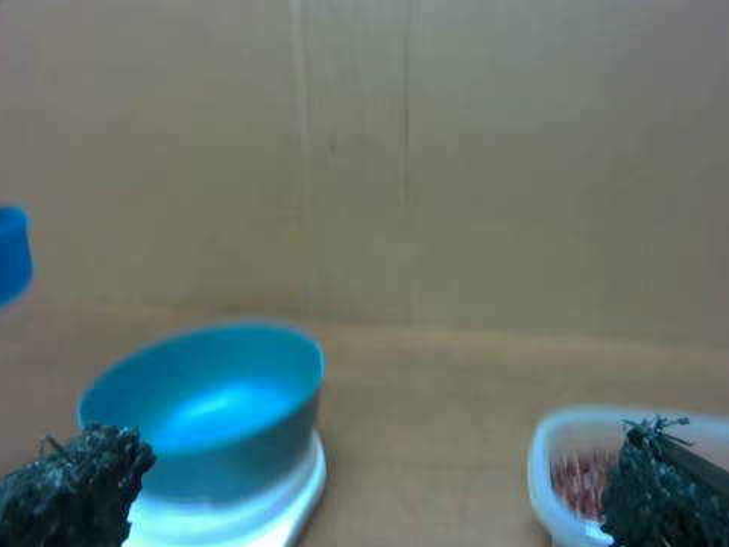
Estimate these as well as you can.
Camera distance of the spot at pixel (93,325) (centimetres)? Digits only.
73.5
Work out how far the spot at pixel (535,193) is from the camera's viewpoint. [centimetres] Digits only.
57.0
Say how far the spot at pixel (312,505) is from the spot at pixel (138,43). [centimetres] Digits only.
63.5
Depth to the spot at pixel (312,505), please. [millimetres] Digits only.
350
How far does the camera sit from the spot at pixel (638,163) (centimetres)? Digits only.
52.8
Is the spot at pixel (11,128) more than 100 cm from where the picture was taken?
no
